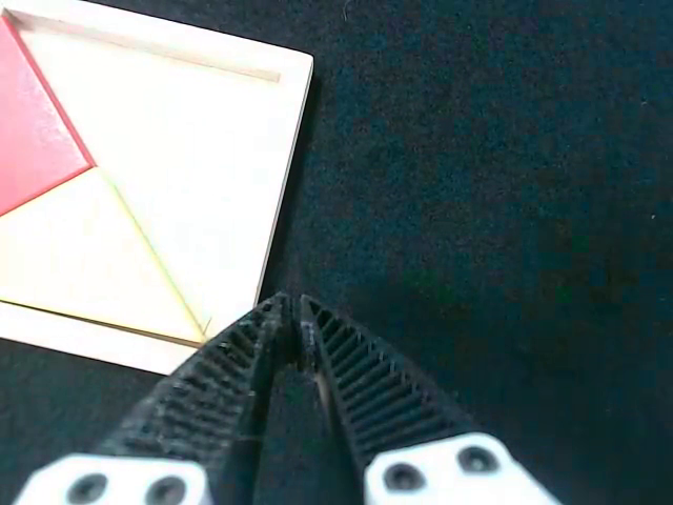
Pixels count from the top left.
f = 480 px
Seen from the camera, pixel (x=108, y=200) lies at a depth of 167 millimetres.
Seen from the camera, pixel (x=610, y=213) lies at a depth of 180 millimetres.
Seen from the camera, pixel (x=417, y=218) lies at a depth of 175 millimetres.
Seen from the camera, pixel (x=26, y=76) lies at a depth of 169 millimetres.
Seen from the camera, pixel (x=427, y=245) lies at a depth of 173 millimetres.
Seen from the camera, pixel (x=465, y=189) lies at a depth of 178 millimetres.
